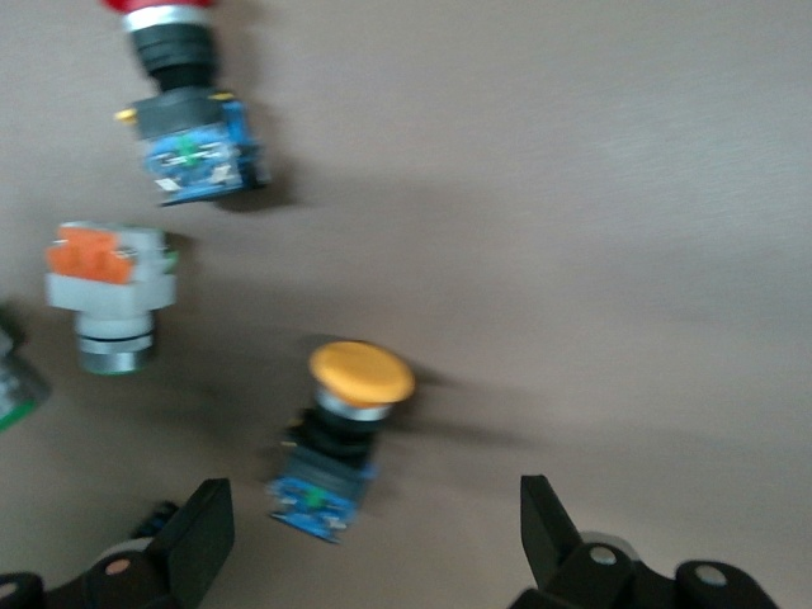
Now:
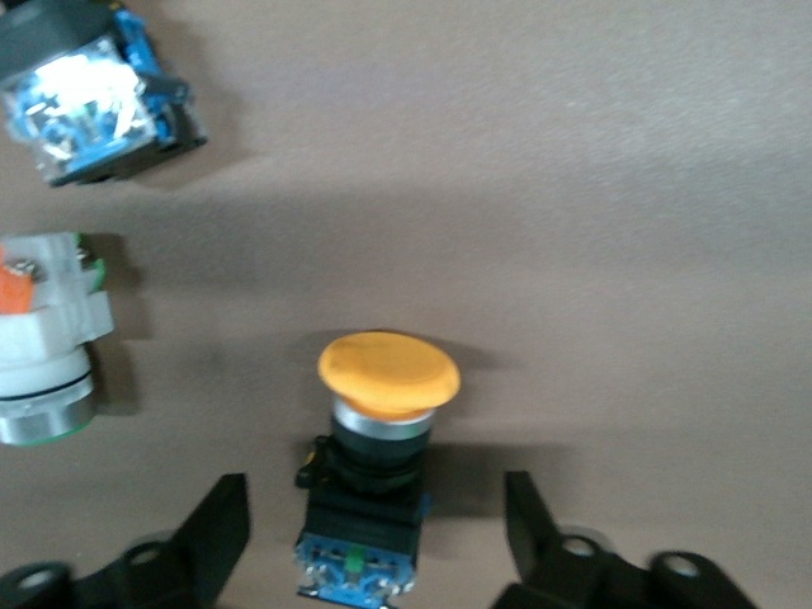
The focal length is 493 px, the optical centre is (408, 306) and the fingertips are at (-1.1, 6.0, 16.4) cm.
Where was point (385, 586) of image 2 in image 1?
[334, 521]
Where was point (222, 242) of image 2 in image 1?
[264, 258]
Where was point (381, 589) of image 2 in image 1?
[331, 523]
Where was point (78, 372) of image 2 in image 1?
[145, 329]
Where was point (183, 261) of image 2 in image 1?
[234, 265]
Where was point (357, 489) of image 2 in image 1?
[324, 449]
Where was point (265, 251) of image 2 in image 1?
[294, 270]
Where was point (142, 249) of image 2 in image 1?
[207, 250]
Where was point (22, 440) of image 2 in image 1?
[95, 370]
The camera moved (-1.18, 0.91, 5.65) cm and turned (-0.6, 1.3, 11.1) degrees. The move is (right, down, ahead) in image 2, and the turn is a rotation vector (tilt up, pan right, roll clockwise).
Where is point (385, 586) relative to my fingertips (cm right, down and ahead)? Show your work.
Match in image 1: (334, 521)
Lens distortion: small
Without the rotation = (334, 521) rotated by (0.6, -1.3, -11.1) degrees = (365, 527)
Shift in y = 527 - 586 = -59 px
Pixels from centre = 527 - 306 = 221 px
Depth = (focal length * move down - pixels from centre * move ahead) / shift = (493 * 0.91 - 221 * 5.65) / (-59) = (448.63 - 1248.65) / (-59) = -800.02 / (-59) = 13.6 cm
Right of the camera = (x - centre x) * depth / focal length = (385 - 408) * 13.6 / 493 = -0.6 cm
Down from the camera = (y - centre y) * depth / focal length = (586 - 306) * 13.6 / 493 = 7.7 cm
From the fingertips = (right, down, depth) - fingertips = (-0.6, 7.7, 13.6) - (-1.1, 6.0, 16.4) = (0.5, 1.7, -2.8) cm
Between the fingers? maybe
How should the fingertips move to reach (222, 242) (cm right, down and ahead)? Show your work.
Match in image 1: (264, 258)
Lens distortion: small
Without the rotation = (264, 258) rotated by (0.6, -1.3, -11.1) degrees = (245, 282)
Shift in y = 282 - 242 = 40 px
Pixels from centre = 282 - 306 = -24 px
Depth = (focal length * move down - pixels from centre * move ahead) / shift = (493 * 0.91 - (-24) * 5.65) / 40 = (448.63 - (-135.6)) / 40 = 584.23 / 40 = 14.6 cm
Right of the camera = (x - centre x) * depth / focal length = (222 - 408) * 14.6 / 493 = -5.5 cm
Down from the camera = (y - centre y) * depth / focal length = (242 - 306) * 14.6 / 493 = -1.9 cm
From the fingertips = (right, down, depth) - fingertips = (-5.5, -1.9, 14.6) - (-1.1, 6.0, 16.4) = (-4.4, -7.9, -1.8) cm
Between the fingers? no
